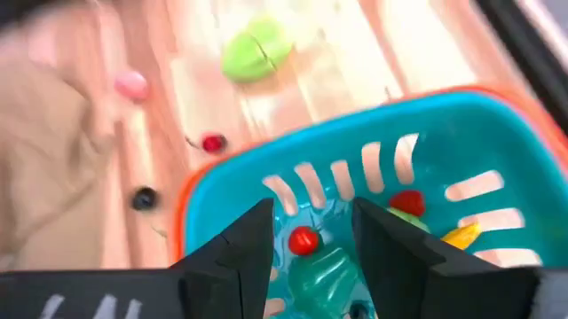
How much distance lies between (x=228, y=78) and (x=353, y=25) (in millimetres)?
142

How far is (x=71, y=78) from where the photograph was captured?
36.5cm

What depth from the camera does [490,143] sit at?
0.586 feet

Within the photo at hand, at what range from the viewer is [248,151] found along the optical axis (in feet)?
0.589

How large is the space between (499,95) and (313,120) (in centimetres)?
15.2

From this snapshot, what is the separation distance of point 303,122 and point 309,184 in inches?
2.55

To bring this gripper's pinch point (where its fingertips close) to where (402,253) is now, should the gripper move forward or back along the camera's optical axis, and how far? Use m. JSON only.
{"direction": "back", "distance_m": 0.042}

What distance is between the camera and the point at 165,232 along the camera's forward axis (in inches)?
11.27

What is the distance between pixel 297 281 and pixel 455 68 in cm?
23.6

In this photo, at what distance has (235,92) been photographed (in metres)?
0.307

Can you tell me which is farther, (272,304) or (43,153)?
(43,153)

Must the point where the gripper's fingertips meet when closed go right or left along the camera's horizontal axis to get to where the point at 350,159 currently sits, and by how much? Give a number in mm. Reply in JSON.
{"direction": "right", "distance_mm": 37}

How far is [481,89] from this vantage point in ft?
0.532

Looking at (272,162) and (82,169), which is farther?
(82,169)

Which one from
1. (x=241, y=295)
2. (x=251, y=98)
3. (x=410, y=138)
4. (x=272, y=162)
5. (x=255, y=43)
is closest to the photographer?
(x=241, y=295)

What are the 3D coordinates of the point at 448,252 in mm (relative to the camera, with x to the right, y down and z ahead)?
(36, 21, 64)

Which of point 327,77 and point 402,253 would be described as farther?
point 327,77

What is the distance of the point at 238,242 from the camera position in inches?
2.76

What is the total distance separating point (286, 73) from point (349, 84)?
0.066 m

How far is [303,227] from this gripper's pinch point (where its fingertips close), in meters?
0.152

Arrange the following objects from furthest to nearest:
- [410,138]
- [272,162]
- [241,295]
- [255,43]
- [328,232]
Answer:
[255,43] > [328,232] > [410,138] > [272,162] > [241,295]

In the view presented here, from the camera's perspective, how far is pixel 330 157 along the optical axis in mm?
210

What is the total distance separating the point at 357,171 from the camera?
0.245 m

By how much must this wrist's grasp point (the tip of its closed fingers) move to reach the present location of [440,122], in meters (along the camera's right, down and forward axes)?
(0.084, -0.042, 0.071)

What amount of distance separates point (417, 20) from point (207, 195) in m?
0.258

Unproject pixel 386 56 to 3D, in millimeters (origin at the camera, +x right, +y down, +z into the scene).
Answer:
(95, -101, 280)

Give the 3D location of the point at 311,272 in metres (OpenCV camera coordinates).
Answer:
(0.018, 0.092, 0.235)
